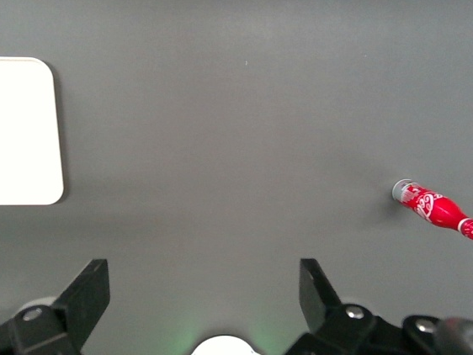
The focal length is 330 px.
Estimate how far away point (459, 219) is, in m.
0.50
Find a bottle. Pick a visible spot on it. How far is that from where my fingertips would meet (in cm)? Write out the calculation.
Where the fingertips would meet: pixel (200, 265), depth ≈ 15.5 cm
Bottle: pixel (429, 203), depth ≈ 54.8 cm
Forward = object depth − fingertip depth = 54.8 − 15.5 = 39.3 cm
Right of the fingertips ≈ 36.5 cm
Down from the fingertips ≈ 3.3 cm
Total distance = √(forward² + right² + down²) = √(39.3² + 36.5² + 3.3²) = 53.7 cm
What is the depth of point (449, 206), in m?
0.53
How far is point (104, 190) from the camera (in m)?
0.60
